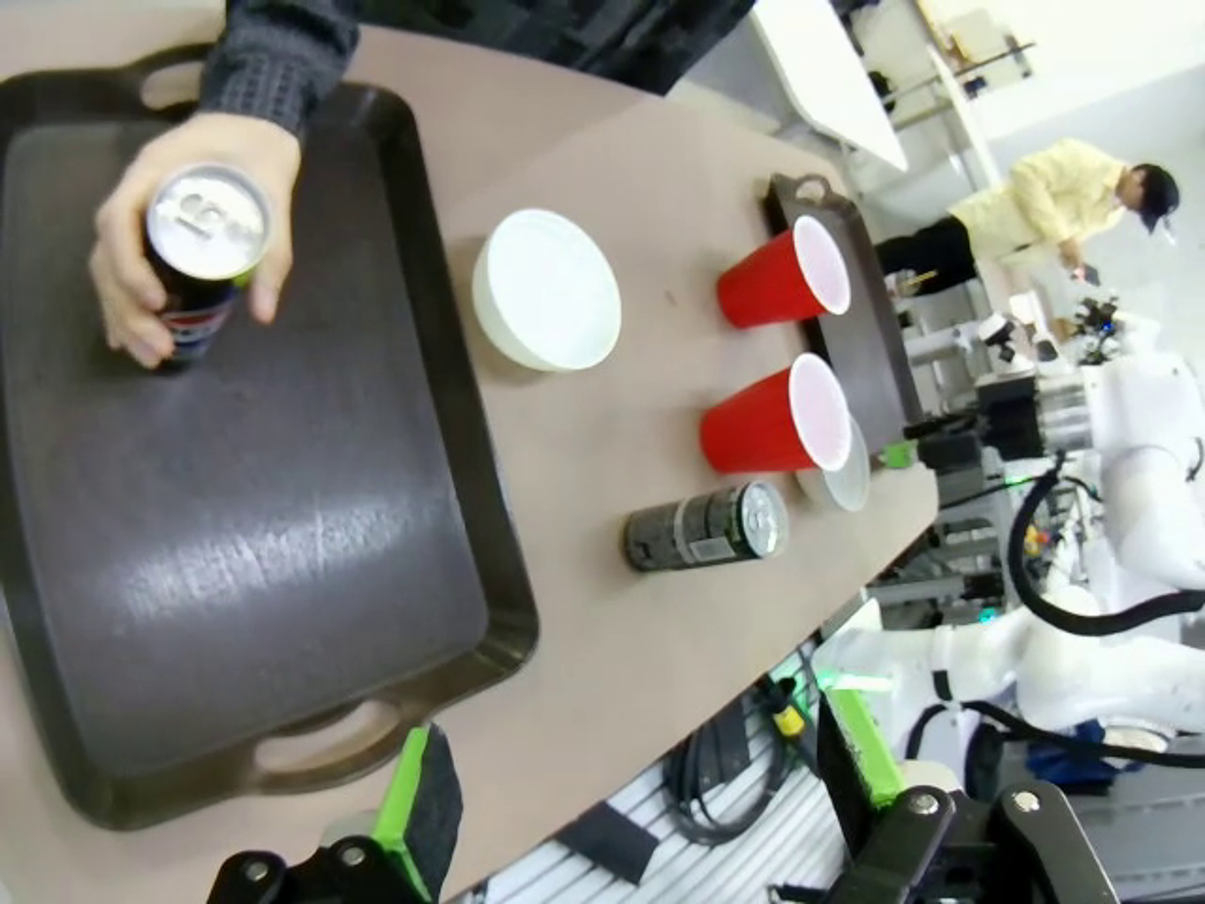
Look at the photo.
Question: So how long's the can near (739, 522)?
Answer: ~12 cm.

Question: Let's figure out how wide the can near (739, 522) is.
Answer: ~5 cm.

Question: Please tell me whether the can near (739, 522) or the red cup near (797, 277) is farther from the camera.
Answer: The red cup.

